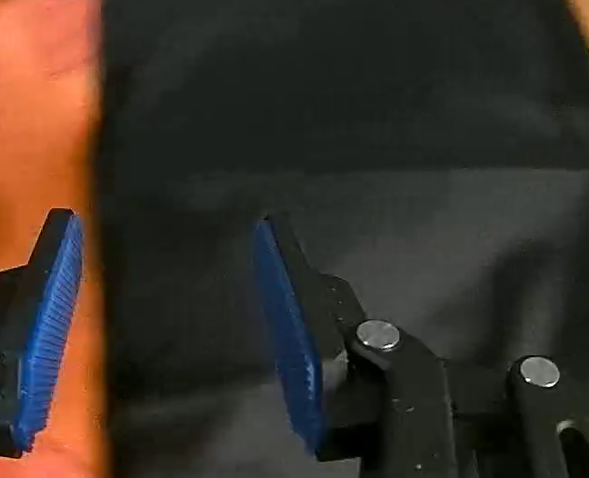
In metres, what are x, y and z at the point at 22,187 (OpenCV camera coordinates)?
(-0.078, -0.013, 0.148)

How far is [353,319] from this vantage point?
0.314 feet

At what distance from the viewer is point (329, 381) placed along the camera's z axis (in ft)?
0.274

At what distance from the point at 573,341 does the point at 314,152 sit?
10.7 cm

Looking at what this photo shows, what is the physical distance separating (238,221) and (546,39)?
0.155m

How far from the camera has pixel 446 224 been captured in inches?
6.64

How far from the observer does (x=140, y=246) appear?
0.148m

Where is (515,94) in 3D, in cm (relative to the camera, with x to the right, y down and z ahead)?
(8.5, -4.8, 19.6)

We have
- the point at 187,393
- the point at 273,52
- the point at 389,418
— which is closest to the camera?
the point at 389,418

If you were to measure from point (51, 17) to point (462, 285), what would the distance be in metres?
0.159

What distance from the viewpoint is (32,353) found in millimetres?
76

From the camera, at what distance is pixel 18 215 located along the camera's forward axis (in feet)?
0.475

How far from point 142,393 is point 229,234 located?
49 millimetres

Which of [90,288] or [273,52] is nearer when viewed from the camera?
[90,288]

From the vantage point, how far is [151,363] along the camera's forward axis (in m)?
0.138

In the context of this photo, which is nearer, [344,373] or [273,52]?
[344,373]

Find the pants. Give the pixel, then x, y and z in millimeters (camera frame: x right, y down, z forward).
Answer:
(342,131), at (15, -33, 172)

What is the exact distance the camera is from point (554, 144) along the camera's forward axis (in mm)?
191
